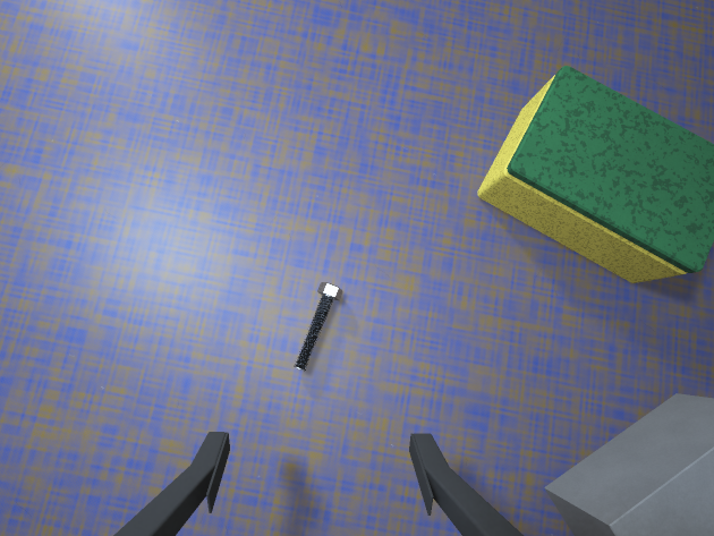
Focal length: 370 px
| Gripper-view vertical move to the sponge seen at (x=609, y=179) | up |
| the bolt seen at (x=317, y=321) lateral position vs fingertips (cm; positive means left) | 0.1 |
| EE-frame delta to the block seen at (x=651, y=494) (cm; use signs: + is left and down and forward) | (-15.5, 3.8, 0.9) |
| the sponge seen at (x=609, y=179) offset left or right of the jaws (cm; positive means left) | -15.7 |
